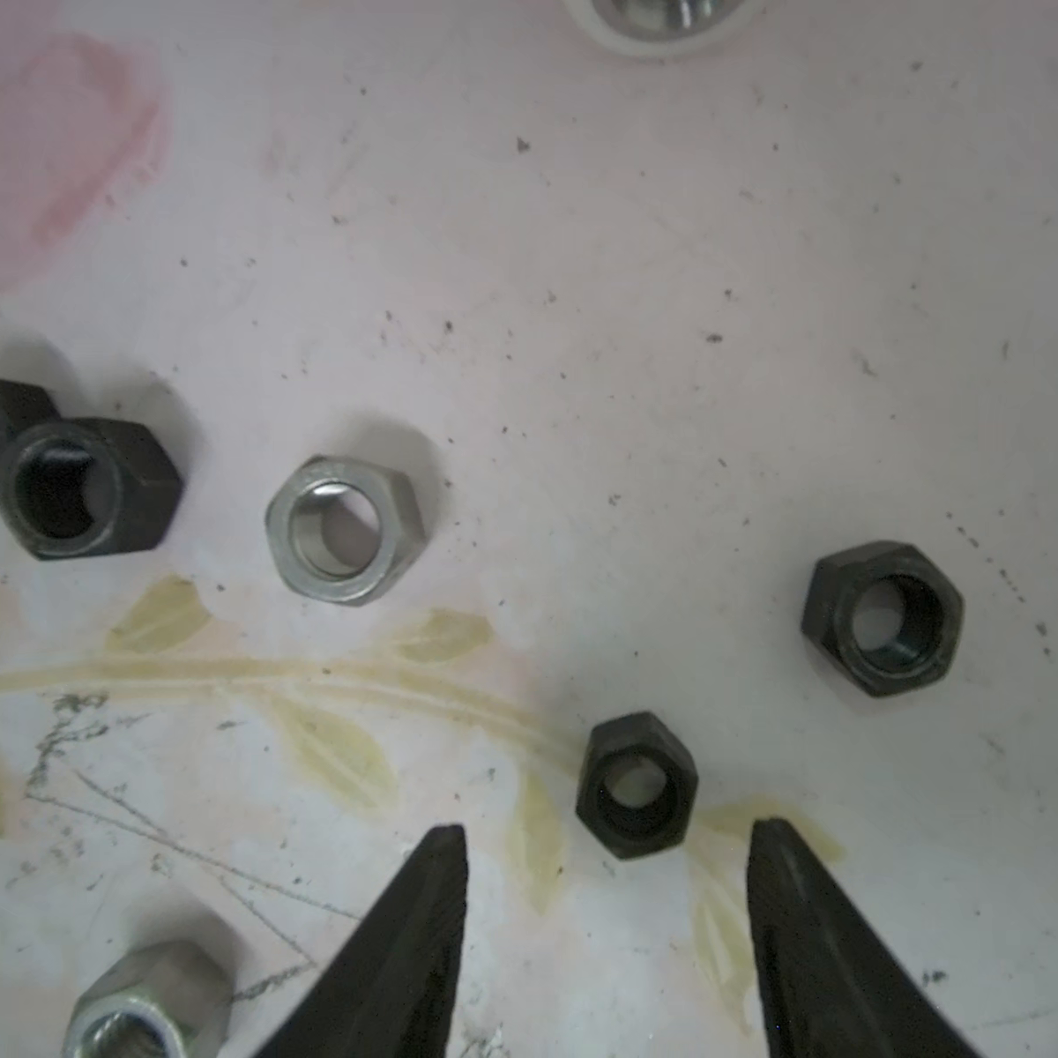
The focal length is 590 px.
(1) Looking at the silver nut @ (320, 575), how wide is it? No need to be exact. Tell me briefly.
Solution: 3 centimetres wide.
